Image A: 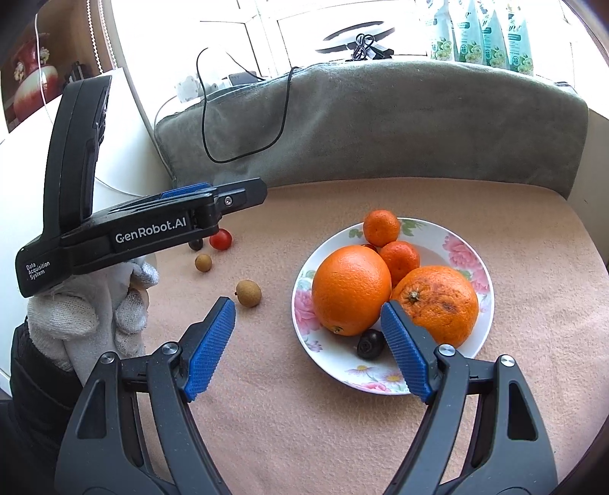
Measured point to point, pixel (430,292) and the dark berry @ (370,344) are 6.0 cm apart.
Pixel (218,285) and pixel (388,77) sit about 34.5 cm from each other.
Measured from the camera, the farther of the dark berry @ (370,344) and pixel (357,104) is pixel (357,104).
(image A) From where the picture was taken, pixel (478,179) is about 28.3 cm away.
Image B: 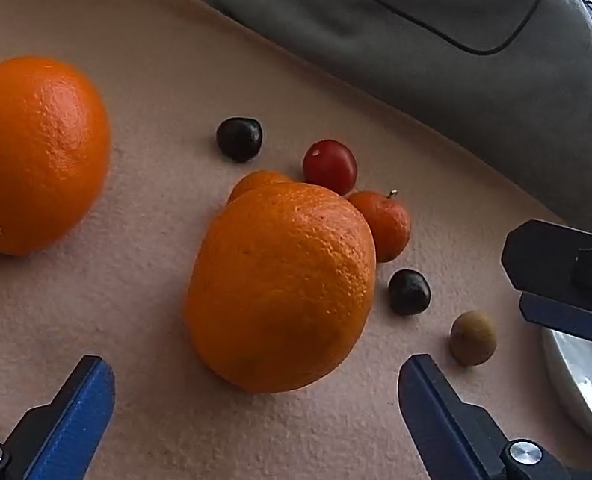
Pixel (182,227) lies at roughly 19.5 cm from the camera.
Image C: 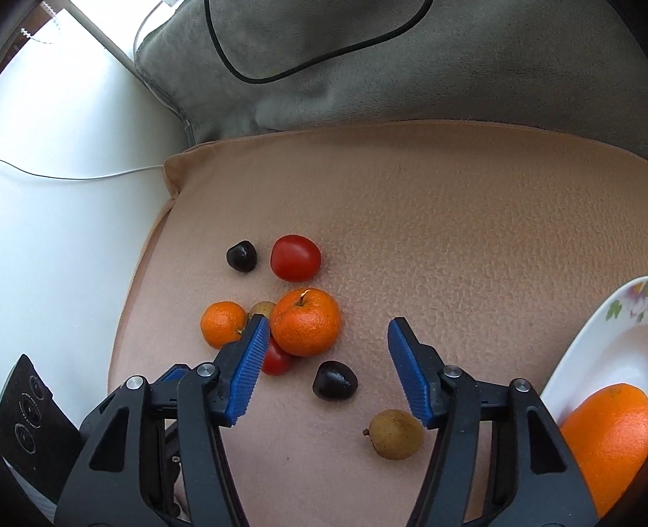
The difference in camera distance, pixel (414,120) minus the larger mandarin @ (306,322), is 3.5 cm.
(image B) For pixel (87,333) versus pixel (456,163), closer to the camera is pixel (87,333).
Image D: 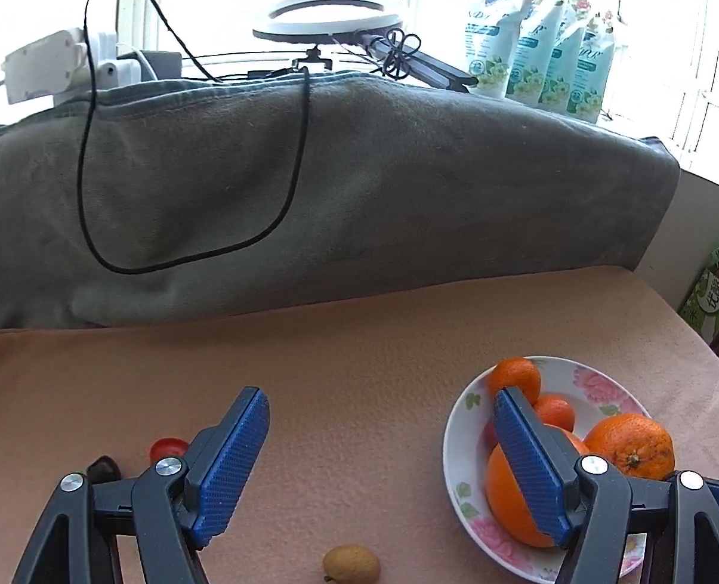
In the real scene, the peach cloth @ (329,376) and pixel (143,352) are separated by 15.9 cm, point to point.
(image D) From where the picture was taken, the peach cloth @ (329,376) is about 27.3 cm away.
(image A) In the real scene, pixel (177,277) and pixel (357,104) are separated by 35.3 cm, point to point.
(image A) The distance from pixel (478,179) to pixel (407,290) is 27.0 cm.
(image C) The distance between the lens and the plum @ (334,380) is 12.6 cm.
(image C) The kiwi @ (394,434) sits 9.5 cm from the camera.
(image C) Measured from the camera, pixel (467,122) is 14.6 cm away.
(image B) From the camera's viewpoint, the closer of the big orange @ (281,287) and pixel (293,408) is the big orange @ (281,287).
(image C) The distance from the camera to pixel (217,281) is 21.5 cm.
